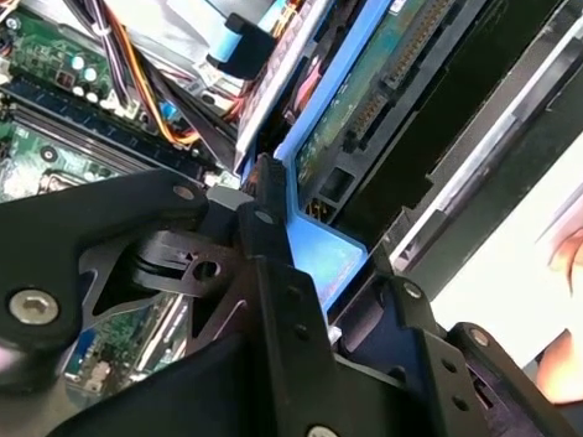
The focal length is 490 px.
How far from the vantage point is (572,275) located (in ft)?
1.314

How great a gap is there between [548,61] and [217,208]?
0.444 ft

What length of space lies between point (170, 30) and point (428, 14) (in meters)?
0.232

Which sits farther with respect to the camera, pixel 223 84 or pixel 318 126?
pixel 223 84

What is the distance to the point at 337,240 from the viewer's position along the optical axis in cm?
13.7

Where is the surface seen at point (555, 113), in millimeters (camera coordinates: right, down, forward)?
(94, -37, 178)

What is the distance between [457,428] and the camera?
0.078 m

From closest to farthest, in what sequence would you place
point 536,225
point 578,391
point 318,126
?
1. point 318,126
2. point 536,225
3. point 578,391

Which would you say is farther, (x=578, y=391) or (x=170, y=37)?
(x=578, y=391)

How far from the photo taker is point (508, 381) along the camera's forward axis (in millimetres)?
106

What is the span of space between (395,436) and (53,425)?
0.052 metres

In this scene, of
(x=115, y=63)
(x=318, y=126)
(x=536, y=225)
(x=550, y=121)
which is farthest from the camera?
(x=536, y=225)

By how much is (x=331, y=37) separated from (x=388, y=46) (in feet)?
0.178

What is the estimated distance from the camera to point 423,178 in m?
0.143

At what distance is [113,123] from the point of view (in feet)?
1.044

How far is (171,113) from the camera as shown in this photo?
289 millimetres

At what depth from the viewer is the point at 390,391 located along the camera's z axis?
0.289 feet

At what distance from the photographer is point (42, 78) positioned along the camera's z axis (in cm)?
31.2

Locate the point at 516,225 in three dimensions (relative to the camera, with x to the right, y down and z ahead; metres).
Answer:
(0.185, 0.006, 0.408)

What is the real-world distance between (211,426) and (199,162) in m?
0.283

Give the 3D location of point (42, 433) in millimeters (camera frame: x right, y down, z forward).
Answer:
(-32, 28, 61)

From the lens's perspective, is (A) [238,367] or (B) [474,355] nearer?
(A) [238,367]
